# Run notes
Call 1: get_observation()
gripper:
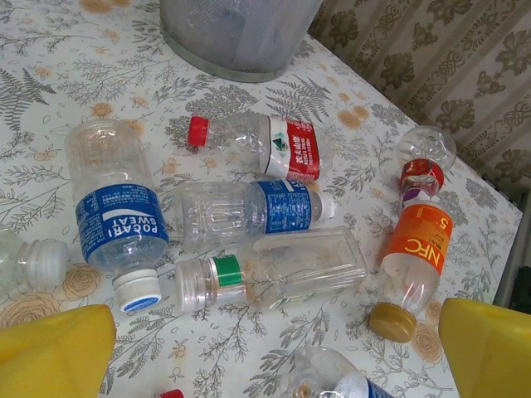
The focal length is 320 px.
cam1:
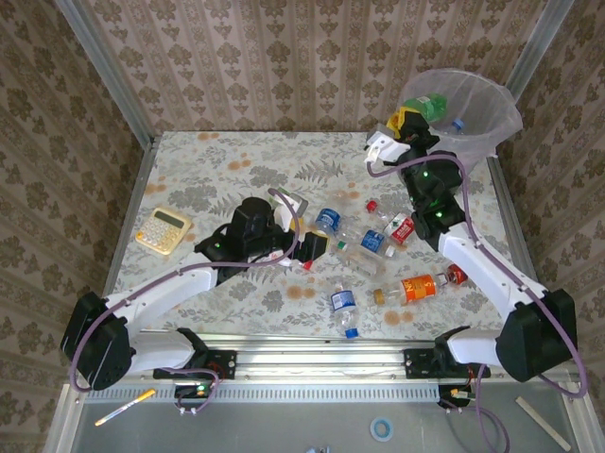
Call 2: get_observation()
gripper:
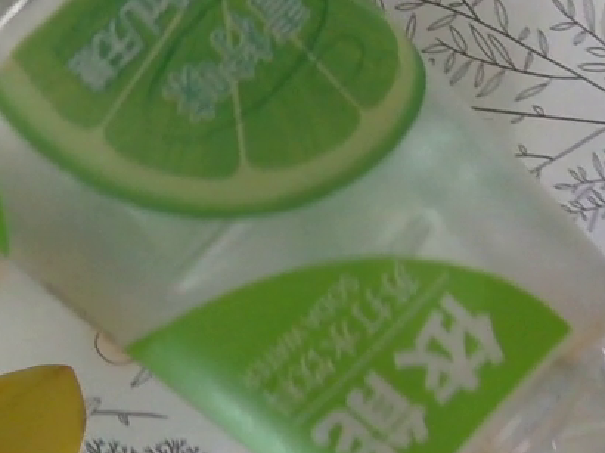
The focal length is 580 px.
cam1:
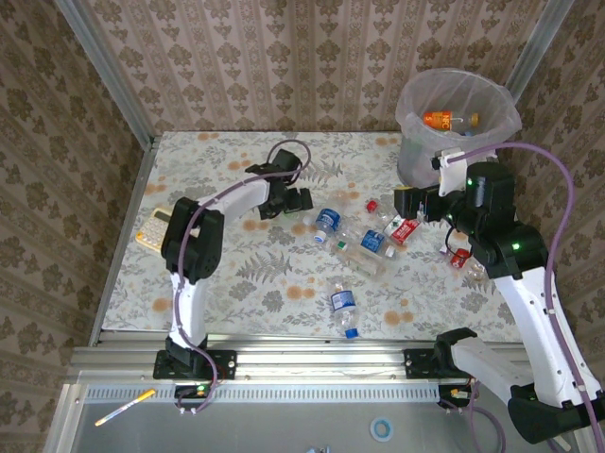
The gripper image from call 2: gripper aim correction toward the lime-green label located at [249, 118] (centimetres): left by 1.3 and up by 5.0
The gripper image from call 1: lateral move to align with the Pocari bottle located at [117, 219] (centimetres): left by 11.1
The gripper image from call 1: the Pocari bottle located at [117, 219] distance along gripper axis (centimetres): 13.3
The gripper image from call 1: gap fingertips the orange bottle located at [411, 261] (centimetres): 27.1
